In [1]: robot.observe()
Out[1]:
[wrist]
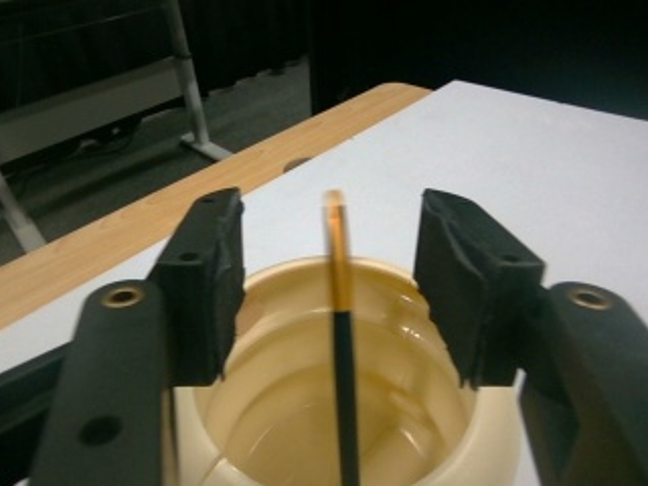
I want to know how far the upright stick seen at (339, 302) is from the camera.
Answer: 14 cm
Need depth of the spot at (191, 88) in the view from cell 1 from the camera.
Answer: 178 cm
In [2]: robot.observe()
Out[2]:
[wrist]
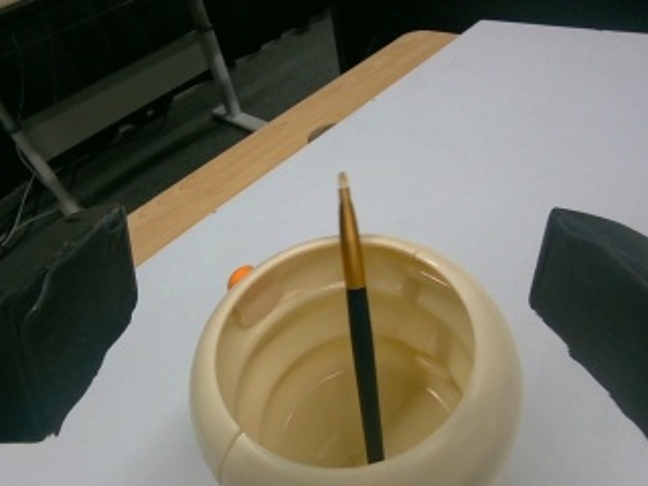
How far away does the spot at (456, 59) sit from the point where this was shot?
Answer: 47 cm
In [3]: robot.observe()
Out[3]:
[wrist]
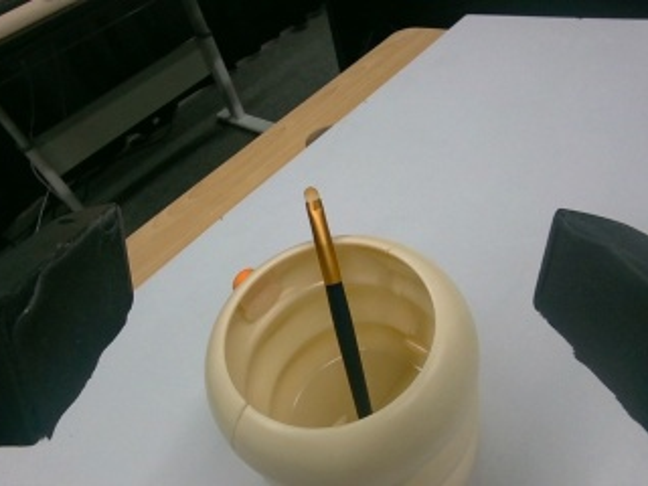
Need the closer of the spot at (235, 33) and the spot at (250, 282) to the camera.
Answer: The spot at (250, 282)
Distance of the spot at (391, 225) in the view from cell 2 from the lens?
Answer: 31 cm
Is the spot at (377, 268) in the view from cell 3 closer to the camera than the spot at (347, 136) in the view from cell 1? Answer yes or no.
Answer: Yes
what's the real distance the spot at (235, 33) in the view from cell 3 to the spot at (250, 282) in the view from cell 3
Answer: 263 cm
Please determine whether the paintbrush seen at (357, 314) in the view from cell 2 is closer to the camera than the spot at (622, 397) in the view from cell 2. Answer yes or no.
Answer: No
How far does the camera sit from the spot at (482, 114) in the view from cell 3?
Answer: 40 cm
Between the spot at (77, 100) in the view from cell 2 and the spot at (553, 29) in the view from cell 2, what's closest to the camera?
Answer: The spot at (553, 29) in the view from cell 2
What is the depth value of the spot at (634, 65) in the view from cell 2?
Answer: 40 cm
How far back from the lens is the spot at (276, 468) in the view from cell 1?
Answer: 19 cm
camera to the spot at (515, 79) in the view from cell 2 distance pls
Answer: 42 cm
